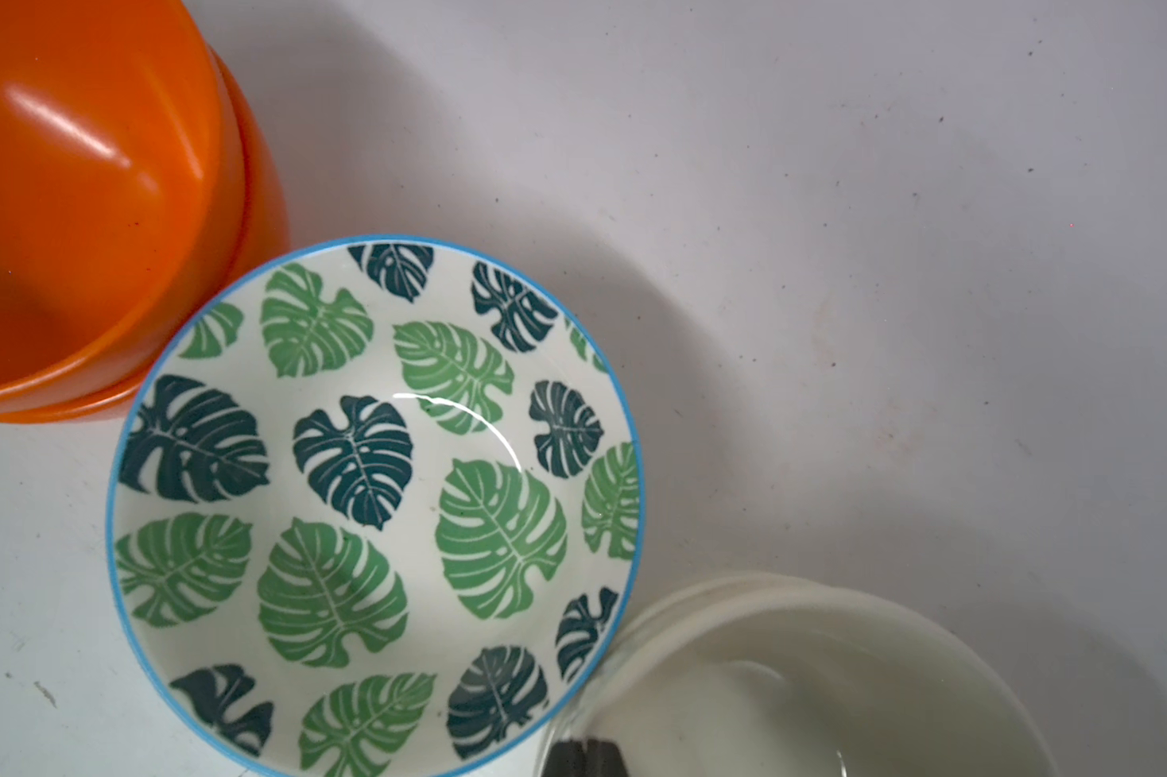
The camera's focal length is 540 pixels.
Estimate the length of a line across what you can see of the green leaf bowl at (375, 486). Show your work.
Actual size ≈ 12.4 cm
Edges: (108, 514), (643, 514)
Apparent size = 643 − 108 = 535 px
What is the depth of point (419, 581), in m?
0.165
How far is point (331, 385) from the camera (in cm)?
16.2
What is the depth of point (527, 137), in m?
0.201
